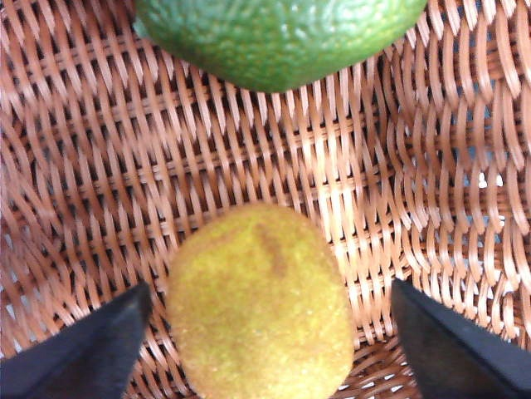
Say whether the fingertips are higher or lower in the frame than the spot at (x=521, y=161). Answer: lower
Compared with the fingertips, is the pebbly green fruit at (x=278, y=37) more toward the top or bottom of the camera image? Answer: top
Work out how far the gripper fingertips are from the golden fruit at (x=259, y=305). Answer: about 21 millimeters
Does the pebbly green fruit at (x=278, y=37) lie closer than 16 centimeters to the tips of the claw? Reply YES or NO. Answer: YES
